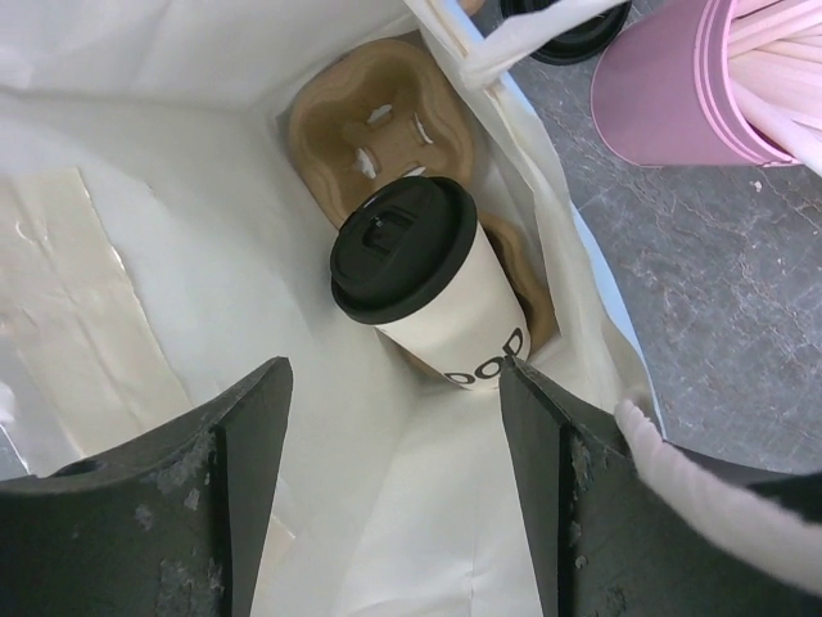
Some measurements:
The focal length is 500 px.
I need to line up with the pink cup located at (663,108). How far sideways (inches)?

5.7 in right, more or less.

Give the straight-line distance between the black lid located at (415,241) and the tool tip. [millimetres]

About 114 mm straight-line.

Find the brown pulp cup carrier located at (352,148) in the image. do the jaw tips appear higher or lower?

In the image, the jaw tips appear lower than the brown pulp cup carrier located at (352,148).

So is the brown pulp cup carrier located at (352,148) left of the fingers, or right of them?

Left.

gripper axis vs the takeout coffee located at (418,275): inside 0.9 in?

No.

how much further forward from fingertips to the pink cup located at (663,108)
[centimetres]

About 18.3 cm along the axis.

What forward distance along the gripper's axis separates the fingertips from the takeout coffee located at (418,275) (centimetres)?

9.5 cm ahead.

